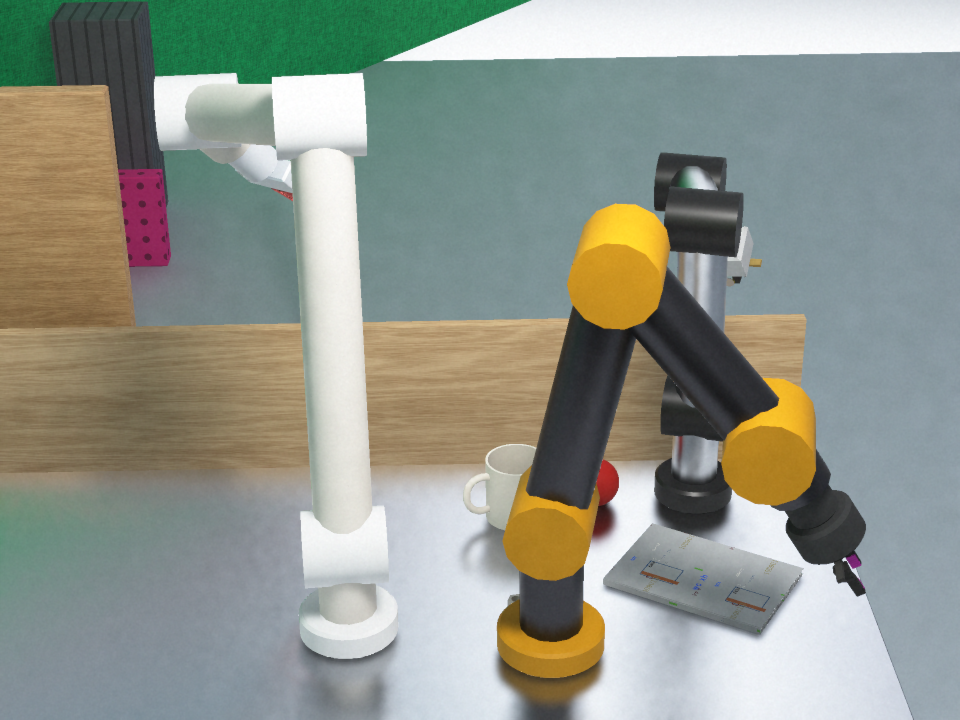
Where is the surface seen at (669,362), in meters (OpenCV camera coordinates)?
(0.200, 0.003, 1.799)

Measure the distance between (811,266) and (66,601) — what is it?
3046 mm

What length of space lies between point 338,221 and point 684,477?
0.680 m

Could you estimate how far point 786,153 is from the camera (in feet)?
18.188

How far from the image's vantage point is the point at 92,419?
258.0cm

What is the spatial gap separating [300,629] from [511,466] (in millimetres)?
409

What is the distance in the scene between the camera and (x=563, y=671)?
1990 mm

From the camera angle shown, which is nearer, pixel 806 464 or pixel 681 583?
pixel 806 464

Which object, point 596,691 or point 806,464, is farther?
point 596,691

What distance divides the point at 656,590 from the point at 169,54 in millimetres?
3836

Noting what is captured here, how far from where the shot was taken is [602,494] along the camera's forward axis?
2295 mm

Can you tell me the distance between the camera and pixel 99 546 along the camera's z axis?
7.391 ft

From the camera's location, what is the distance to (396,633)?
81.44 inches

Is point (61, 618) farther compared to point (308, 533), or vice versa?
point (61, 618)

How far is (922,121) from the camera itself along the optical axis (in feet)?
19.027

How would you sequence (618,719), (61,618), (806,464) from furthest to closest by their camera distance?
(61,618) → (618,719) → (806,464)

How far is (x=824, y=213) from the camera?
5097mm

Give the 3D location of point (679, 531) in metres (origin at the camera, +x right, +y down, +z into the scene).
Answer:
(0.264, 0.227, 2.253)

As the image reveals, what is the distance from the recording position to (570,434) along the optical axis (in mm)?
1867

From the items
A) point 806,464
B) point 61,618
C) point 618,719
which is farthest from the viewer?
point 61,618

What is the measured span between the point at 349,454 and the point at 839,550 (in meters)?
0.562

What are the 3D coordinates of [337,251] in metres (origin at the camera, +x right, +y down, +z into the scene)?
(-0.159, -0.121, 1.895)

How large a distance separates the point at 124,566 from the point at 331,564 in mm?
369
